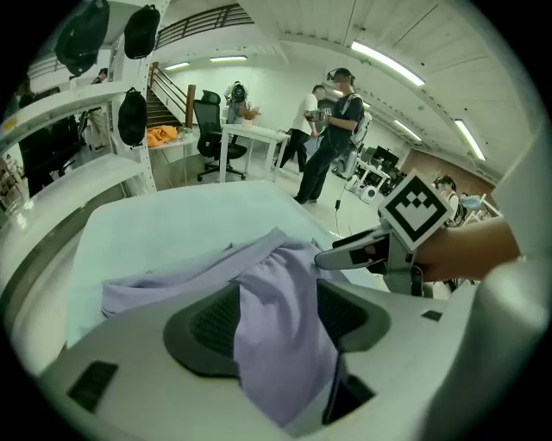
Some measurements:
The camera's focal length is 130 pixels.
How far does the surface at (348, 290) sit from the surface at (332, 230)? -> ~1.58 metres.
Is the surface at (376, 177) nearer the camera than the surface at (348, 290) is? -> No.
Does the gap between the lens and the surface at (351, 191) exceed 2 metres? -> Yes.
